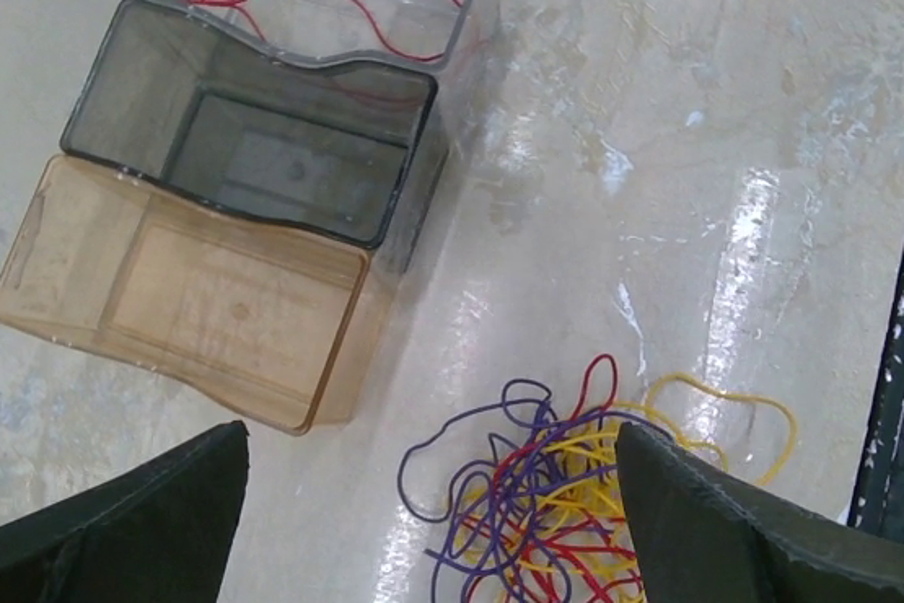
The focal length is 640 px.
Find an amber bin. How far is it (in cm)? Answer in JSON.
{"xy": [261, 313], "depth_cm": 33.1}
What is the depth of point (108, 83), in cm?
29.6
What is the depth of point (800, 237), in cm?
30.4
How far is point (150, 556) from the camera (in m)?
0.100
